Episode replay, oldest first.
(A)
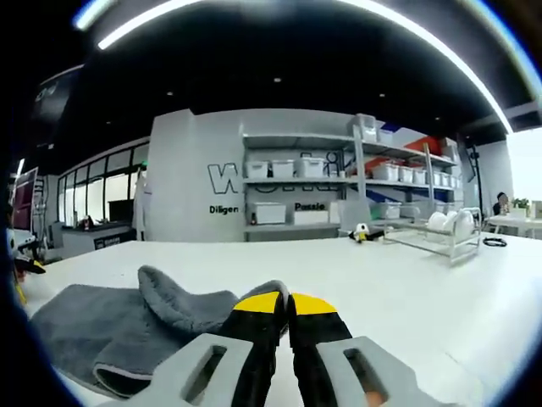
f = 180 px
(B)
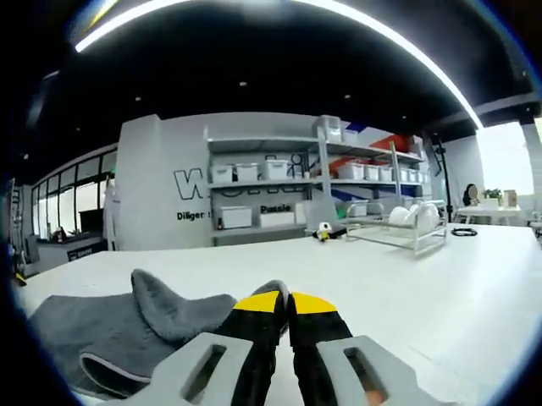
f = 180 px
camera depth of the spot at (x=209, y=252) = 32.1 inches.
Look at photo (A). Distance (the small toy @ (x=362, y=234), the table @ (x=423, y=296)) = 21.5 inches.
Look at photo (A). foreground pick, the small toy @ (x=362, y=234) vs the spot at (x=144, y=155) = The small toy @ (x=362, y=234).
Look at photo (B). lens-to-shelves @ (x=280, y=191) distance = 109.8 inches.
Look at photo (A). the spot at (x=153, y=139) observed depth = 88.5 inches.
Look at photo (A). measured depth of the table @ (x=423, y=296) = 10.1 inches.
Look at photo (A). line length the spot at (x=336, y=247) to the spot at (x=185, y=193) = 96.7 inches.
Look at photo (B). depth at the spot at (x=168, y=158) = 89.1 inches.
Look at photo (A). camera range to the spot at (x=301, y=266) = 22.5 inches.
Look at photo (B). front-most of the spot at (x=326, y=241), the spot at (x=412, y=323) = The spot at (x=412, y=323).
